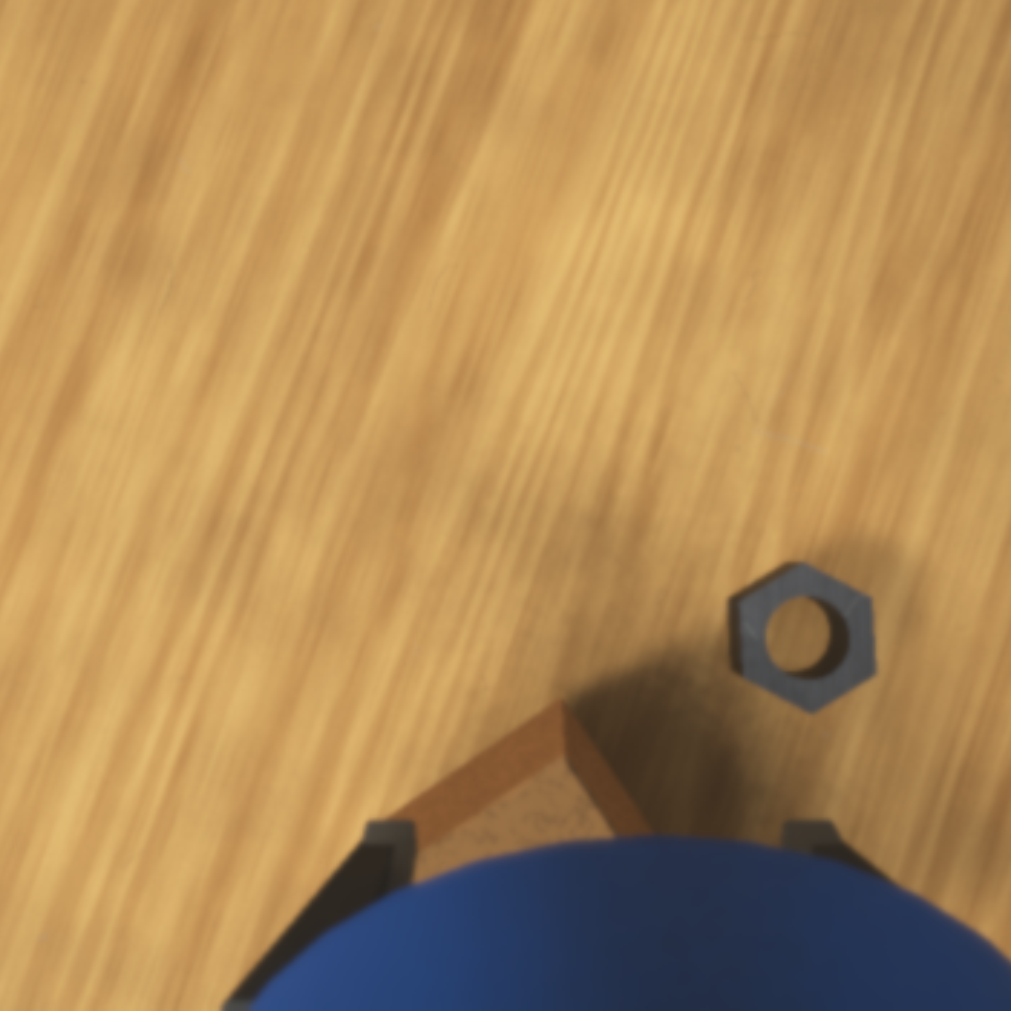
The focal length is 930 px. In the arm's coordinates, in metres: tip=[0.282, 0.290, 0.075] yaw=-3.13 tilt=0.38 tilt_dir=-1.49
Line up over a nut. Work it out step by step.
Nut: at (839, 652)
Where the gripper would land: (577, 711)
Gap right in the image ≈ 0.064 m
Gap up in the image ≈ 0.016 m
Image right, in the arm's axes = (cos(yaw), sin(yaw)) = (cos(-3.13), sin(-3.13)) = (-1.000, -0.012)
Image up, in the arm's axes = (-sin(yaw), cos(yaw)) = (0.012, -1.000)
Move = gap right × image right + gap up × image up = 0.064 × (-1.000, -0.012) + 0.016 × (0.012, -1.000) = (-0.064, -0.017) m
Goal = tip + move = (0.282, 0.290) + (-0.064, -0.017) = (0.218, 0.273) m
Distance to move = √((-0.064)² + (-0.017)²) = 0.066 m
Already lined up (within 0.02 m)? 0.066 ≥ 0.02, so no
